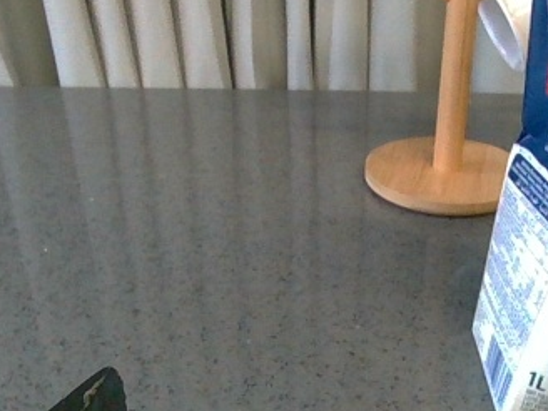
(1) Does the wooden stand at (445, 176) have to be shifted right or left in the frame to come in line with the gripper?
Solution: left
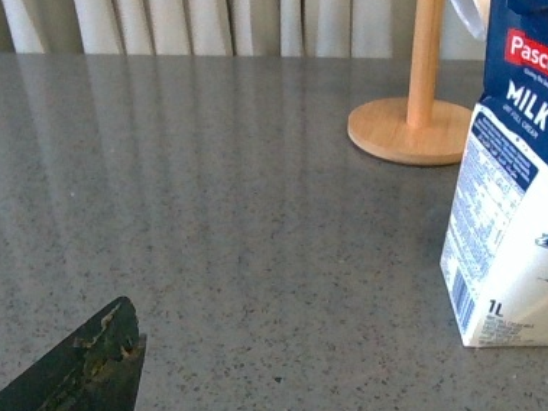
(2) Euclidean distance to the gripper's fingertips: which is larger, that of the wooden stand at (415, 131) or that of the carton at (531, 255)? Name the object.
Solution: the wooden stand
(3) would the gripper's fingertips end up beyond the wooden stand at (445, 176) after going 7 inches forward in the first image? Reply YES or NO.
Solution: NO
